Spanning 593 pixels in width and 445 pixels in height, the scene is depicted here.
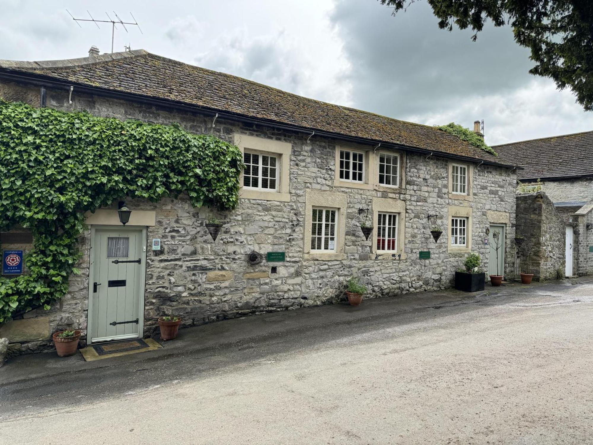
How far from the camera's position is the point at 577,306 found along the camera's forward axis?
1012 centimetres

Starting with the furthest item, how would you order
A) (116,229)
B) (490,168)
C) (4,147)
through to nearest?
(490,168)
(116,229)
(4,147)

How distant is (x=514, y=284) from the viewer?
558 inches

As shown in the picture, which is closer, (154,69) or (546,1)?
(546,1)

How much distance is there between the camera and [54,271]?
6594 mm

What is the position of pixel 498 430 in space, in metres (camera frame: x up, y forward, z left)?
(-2.21, 3.92, -2.16)

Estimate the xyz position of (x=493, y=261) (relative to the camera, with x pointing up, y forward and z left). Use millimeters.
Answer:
(-1536, 14602, -7831)

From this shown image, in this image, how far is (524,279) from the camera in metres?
14.4

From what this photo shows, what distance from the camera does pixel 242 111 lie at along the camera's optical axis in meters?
8.79

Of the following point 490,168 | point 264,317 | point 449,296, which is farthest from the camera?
point 490,168

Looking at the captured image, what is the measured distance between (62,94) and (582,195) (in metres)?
21.3

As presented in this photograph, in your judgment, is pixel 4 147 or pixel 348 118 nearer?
pixel 4 147

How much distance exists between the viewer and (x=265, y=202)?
9133 millimetres

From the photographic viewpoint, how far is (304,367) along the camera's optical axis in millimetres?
5895

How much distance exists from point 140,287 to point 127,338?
106 centimetres

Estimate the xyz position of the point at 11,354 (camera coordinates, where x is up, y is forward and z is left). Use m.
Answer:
(-2.30, 6.43, 4.98)

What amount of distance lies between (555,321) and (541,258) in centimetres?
740

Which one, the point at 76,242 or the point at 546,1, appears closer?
the point at 546,1

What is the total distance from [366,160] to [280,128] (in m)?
3.16

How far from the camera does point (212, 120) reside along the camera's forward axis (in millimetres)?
8438

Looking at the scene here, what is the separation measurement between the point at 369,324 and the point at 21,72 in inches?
334

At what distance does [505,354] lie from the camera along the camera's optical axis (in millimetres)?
6242

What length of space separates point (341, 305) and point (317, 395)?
544 cm
